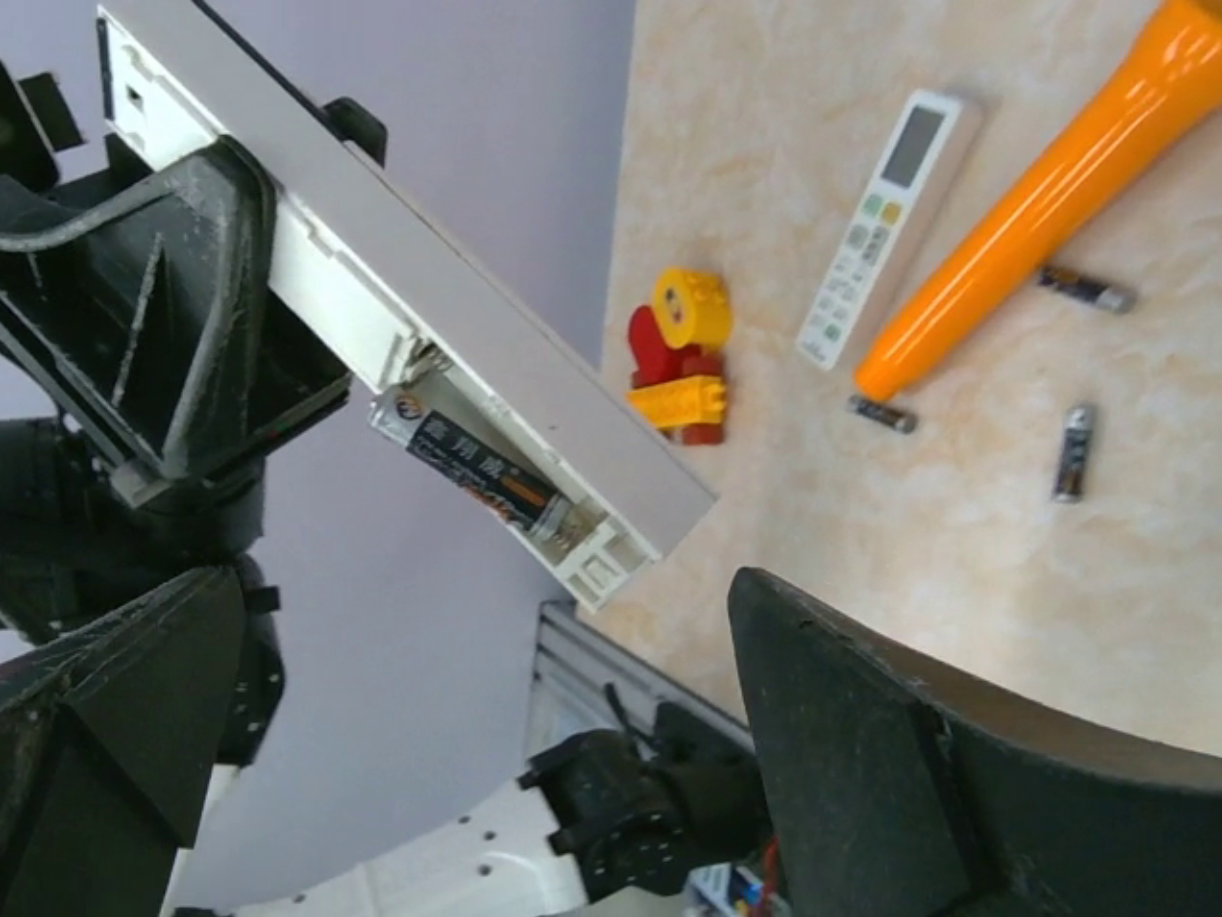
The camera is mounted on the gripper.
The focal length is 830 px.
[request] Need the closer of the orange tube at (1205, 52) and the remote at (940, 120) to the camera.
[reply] The orange tube.
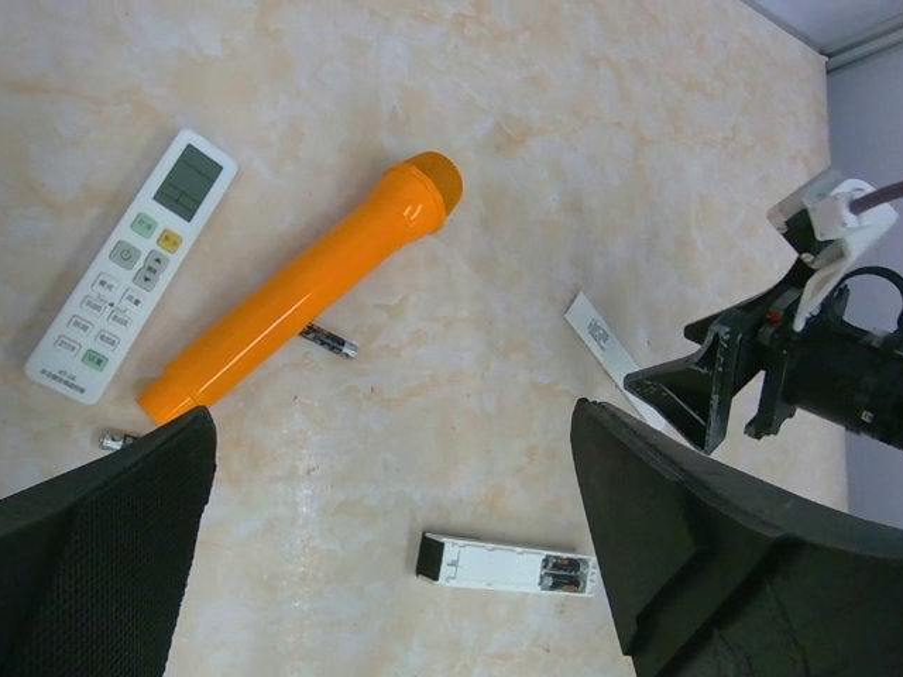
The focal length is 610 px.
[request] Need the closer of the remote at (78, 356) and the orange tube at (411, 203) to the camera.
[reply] The remote.
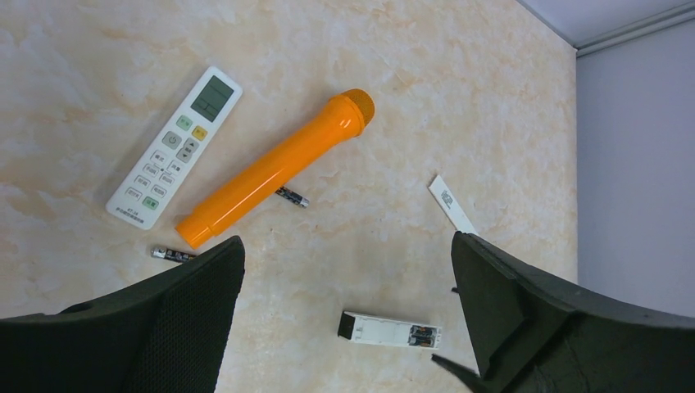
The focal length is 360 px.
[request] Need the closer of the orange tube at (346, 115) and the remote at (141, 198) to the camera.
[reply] The remote.
